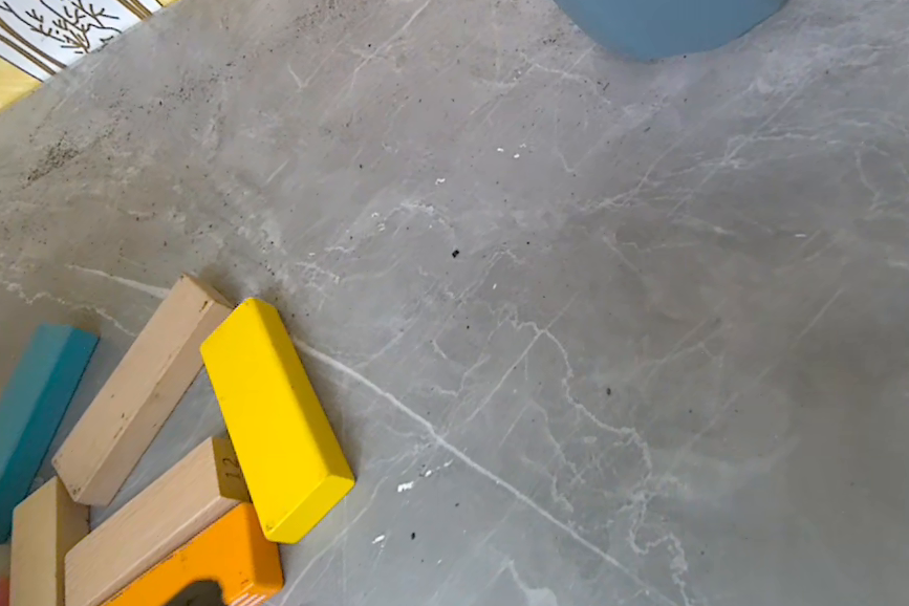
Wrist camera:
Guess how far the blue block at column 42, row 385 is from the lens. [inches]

13.0 inches

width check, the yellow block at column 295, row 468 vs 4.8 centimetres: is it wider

no

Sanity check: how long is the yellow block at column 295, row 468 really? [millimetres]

92 millimetres

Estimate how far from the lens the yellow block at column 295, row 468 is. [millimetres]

250 millimetres

